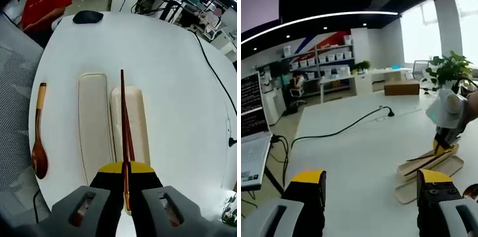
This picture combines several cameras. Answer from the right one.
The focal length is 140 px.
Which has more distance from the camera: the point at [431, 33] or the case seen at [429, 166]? point at [431, 33]
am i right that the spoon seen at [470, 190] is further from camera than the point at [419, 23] no
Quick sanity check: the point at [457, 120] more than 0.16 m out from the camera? yes
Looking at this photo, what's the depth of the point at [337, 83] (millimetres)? 5332
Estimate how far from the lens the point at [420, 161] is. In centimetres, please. 37
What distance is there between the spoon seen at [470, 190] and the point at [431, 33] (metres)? 4.07
